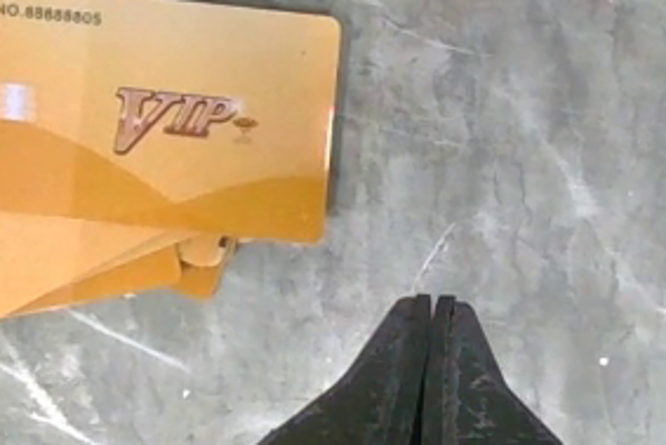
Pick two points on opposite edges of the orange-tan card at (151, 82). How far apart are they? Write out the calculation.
True span ≈ 5.2 cm
Edge pixels: (137, 221), (160, 1)
Span in the image = √((160 - 137)² + (221 - 1)²) = 221 px
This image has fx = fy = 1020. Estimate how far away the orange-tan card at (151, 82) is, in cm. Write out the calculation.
Depth = focal length · true span / span in the image = 1020 · 5.2 / 221 = 24.0 cm
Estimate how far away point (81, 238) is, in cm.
24.3
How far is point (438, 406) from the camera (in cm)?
10.0
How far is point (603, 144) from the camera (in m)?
0.253
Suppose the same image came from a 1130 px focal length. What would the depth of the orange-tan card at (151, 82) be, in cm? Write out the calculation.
Depth = focal length · true span / span in the image = 1130 · 5.2 / 221 = 26.6 cm
